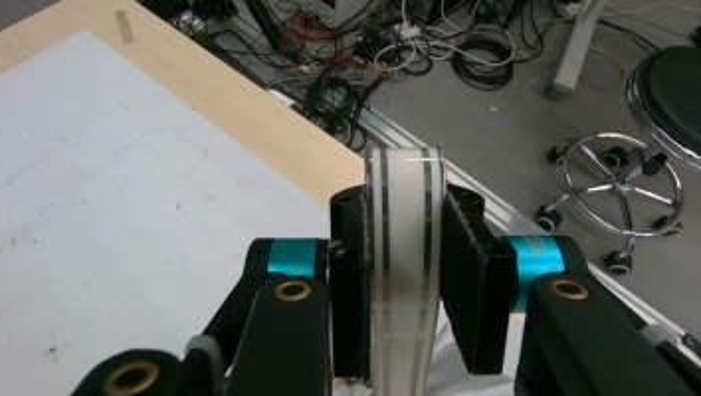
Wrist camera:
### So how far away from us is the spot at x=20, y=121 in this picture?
about 459 millimetres

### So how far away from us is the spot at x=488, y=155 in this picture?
about 1277 millimetres

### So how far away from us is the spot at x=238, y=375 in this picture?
about 53 millimetres

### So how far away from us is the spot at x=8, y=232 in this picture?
about 399 millimetres

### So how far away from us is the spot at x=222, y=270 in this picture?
about 395 millimetres

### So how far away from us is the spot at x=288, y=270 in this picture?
about 82 millimetres

